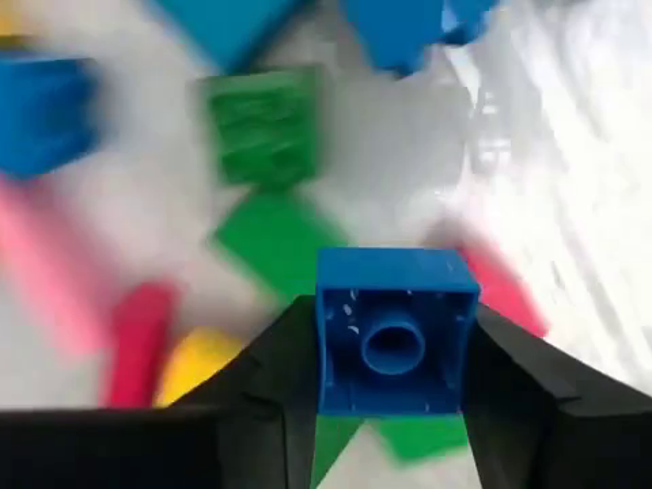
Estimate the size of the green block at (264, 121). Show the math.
Real span ~ 3.3 cm
Edge pixels: (259, 74), (271, 187)
Apparent span = sqrt((271 - 259)**2 + (187 - 74)**2) = 114 px
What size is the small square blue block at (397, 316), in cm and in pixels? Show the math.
Real span ~ 3.4 cm
Edge pixels: (397, 249), (397, 414)
Apparent span = 414 - 249 = 165 px
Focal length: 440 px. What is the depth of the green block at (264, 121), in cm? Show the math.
Depth = focal length * real span / apparent span = 440 * 3.3 / 114 = 12.7 cm
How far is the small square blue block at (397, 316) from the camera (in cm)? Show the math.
Depth = focal length * real span / apparent span = 440 * 3.4 / 165 = 9.1 cm
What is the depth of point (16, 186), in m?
0.144
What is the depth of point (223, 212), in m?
0.165
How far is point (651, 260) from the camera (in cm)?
15.7
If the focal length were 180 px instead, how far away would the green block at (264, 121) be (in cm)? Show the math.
Depth = focal length * real span / apparent span = 180 * 3.3 / 114 = 5.2 cm
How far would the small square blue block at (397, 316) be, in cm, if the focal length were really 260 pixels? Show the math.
Depth = focal length * real span / apparent span = 260 * 3.4 / 165 = 5.4 cm
